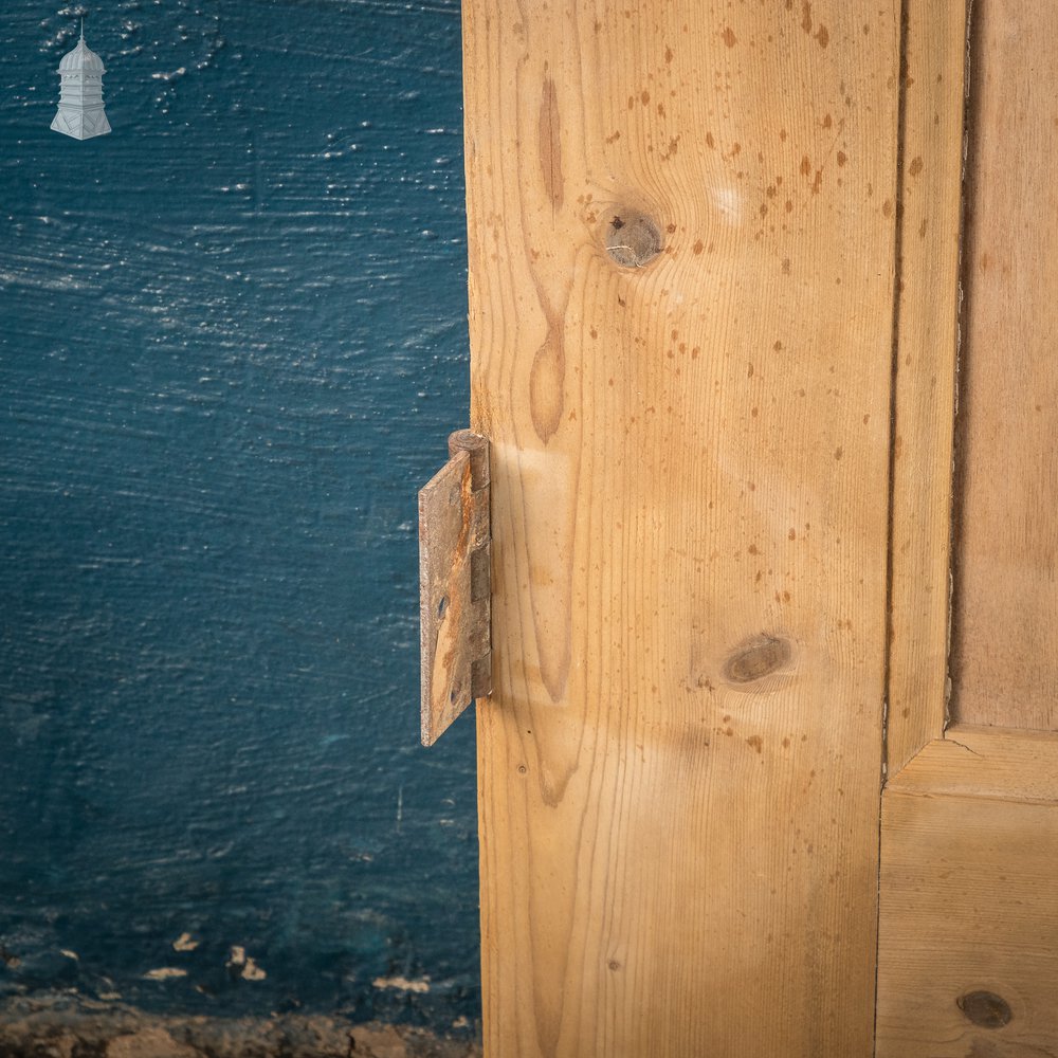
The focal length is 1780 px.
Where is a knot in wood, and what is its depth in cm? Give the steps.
Pixel: (756, 659)
Opposite edges: (724, 674), (789, 644)
Size in pixels = √((789 − 724)² + (674 − 644)²) = 72 px
Actual size ≈ 1.8 cm
Depth = focal length × actual size / size in pixels = 1780 × 1.8 / 72 = 44.5 cm
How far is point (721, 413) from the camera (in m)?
0.430
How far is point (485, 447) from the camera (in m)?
0.447
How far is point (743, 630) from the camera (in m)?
0.444
